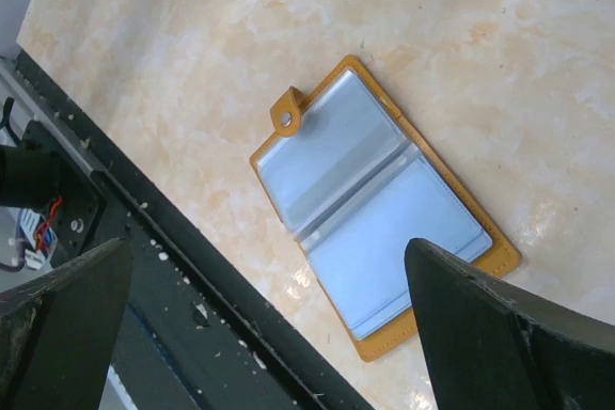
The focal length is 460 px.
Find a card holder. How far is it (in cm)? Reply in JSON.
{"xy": [363, 188], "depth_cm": 27.1}
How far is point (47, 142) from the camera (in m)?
0.51
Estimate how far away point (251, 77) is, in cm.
35.0
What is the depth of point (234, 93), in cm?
35.9
